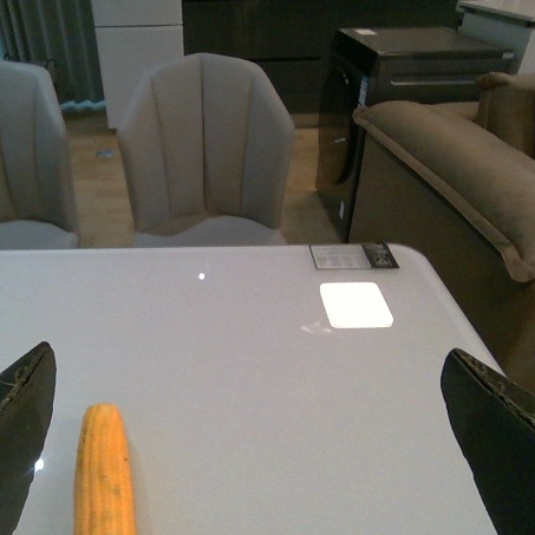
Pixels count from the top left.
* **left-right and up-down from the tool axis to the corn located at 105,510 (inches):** 4 to the left, 11 down
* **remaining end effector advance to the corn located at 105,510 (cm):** 14
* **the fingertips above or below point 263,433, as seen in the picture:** above
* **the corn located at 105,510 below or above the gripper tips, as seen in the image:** below
